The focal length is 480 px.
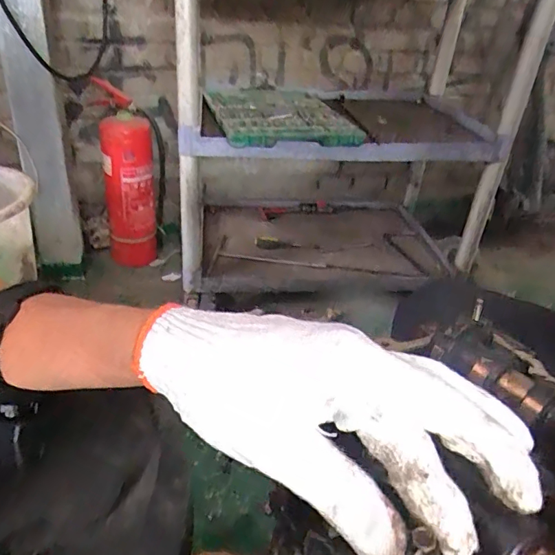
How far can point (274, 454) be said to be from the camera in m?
0.194

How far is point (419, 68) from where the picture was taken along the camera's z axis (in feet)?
4.347

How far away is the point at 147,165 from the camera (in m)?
1.158

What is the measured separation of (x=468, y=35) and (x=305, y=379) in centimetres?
146.6

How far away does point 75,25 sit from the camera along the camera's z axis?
107.6cm

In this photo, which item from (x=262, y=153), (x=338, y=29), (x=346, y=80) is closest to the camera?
(x=262, y=153)

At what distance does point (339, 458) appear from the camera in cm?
19.6

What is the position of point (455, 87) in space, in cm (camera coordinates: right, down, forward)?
(52.9, -56.5, 142.9)

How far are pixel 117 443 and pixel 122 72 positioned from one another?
1.074 metres

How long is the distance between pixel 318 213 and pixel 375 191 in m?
0.201

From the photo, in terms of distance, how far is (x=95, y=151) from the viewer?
4.059 ft

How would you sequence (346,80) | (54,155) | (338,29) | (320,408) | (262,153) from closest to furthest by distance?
(320,408)
(262,153)
(54,155)
(338,29)
(346,80)

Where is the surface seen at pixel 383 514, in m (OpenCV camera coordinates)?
(0.040, 0.089, 0.185)

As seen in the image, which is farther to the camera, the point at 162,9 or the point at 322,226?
the point at 322,226

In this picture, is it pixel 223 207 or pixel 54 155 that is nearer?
pixel 54 155

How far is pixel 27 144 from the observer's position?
1.041m

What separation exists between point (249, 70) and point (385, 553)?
1.209 metres

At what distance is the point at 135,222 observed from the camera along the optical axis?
1236mm

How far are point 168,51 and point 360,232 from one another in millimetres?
684

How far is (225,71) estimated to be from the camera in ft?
3.960

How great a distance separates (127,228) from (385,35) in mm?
811

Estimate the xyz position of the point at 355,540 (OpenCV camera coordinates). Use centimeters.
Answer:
(2.9, 9.9, 18.6)

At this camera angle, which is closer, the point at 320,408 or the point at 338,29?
the point at 320,408
